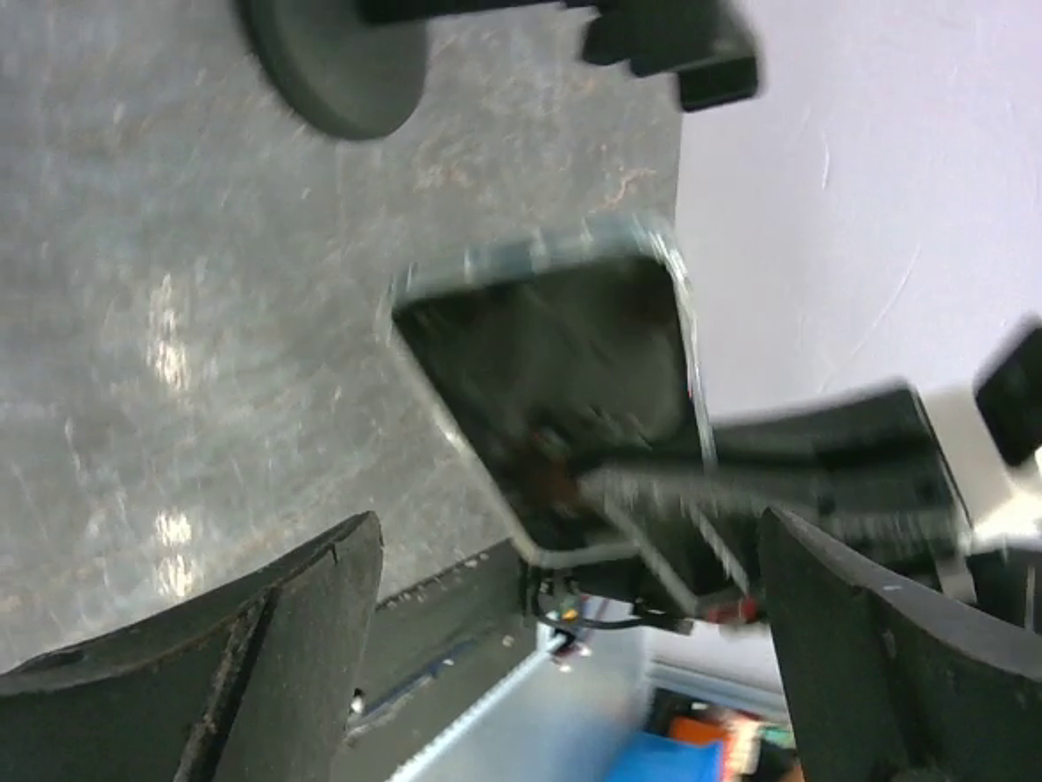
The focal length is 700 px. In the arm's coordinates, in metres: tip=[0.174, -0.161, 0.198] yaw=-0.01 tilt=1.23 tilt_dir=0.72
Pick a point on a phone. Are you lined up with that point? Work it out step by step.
Phone: at (550, 341)
Going straight down, the gripper lands at: (56, 438)
Offset right in the image ~ 0.024 m
Offset up in the image ~ 0.035 m
Image right, in the arm's axes = (cos(yaw), sin(yaw)) = (cos(-0.01), sin(-0.01)) = (1.000, -0.010)
Image up, in the arm's axes = (-sin(yaw), cos(yaw)) = (0.010, 1.000)
Move = offset right * image right + offset up * image up = 0.024 * (1.000, -0.010) + 0.035 * (0.010, 1.000) = (0.024, 0.035) m
New position = tip + move = (0.174, -0.161) + (0.024, 0.035) = (0.198, -0.126) m
Distance to move = sqrt(0.024**2 + 0.035**2) = 0.042 m
Lined up (within 0.02 m)? 0.042 >= 0.02, so no
